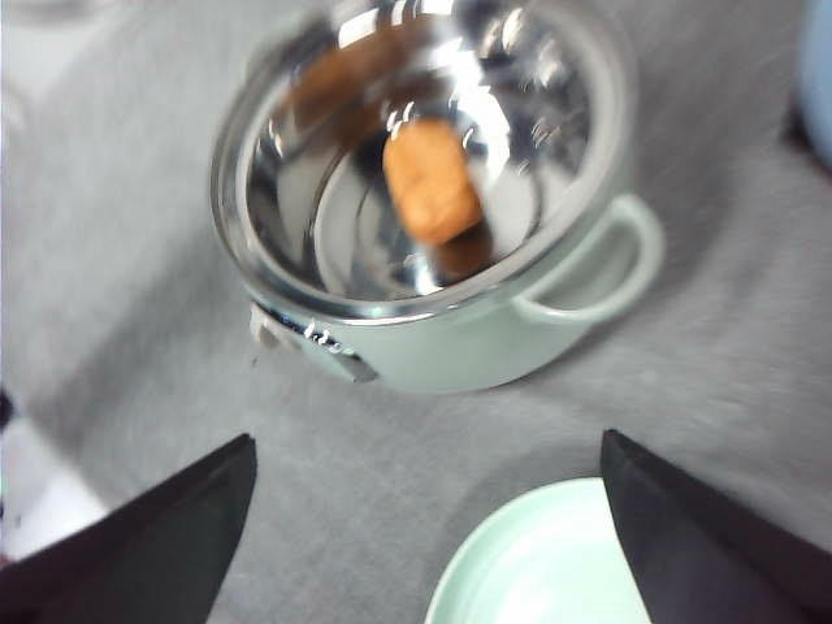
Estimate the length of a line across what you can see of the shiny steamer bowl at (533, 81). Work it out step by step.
Real span ≈ 22.1 cm
Edge pixels: (217, 228), (632, 158)
Apparent span = sqrt((632 - 217)^2 + (228 - 158)^2) = 421 px
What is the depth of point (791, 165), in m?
0.382
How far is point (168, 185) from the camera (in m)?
0.560
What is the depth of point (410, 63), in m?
0.375
